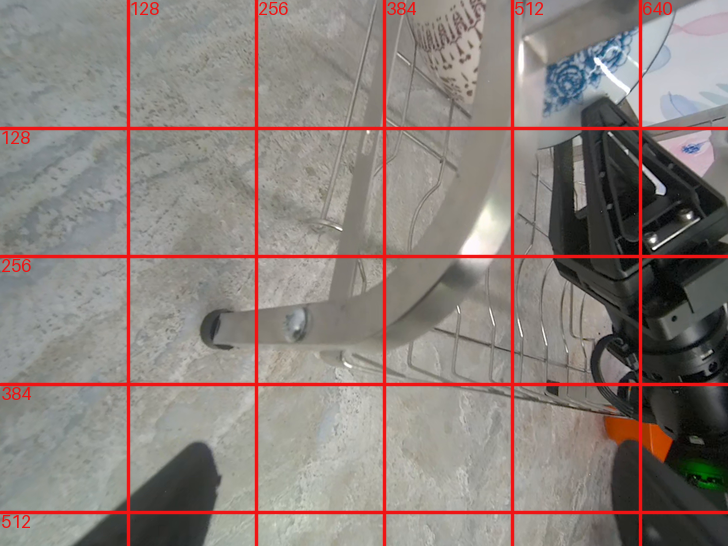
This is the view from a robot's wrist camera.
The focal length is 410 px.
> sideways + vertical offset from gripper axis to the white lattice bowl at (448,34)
1.5 cm to the right and 7.6 cm up, roughly.
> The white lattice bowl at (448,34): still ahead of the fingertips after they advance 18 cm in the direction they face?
no
